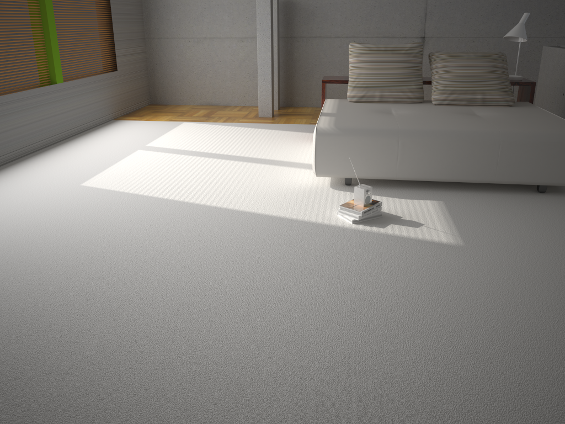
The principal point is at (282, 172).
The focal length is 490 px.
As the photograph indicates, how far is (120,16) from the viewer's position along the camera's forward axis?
280 inches

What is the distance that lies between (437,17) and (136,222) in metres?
5.76

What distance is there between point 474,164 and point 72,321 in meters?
3.07

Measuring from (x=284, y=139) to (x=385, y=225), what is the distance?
263 cm

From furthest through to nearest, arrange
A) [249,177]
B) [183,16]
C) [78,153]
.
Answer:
[183,16] > [78,153] > [249,177]

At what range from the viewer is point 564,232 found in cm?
323

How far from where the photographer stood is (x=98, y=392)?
1861 mm

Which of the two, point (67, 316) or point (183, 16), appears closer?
point (67, 316)

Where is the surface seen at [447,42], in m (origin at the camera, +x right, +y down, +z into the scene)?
(2.50, -1.97, 7.37)

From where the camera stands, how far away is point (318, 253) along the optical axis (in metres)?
2.96

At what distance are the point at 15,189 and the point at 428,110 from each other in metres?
3.78

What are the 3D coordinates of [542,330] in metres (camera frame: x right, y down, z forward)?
(1.18, 0.71, 2.21)

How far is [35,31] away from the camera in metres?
5.34

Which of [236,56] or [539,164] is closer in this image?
[539,164]

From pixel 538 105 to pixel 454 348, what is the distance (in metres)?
5.36

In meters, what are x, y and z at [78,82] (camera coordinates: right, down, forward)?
(-2.55, -1.13, 6.09)

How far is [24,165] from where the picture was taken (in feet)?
15.8

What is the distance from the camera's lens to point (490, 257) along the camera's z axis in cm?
290

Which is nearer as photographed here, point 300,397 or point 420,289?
point 300,397

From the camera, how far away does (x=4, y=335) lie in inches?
86.8

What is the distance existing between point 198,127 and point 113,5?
2.24m

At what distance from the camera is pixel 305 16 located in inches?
297

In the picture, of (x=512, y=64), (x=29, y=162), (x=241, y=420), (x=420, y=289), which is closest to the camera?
(x=241, y=420)
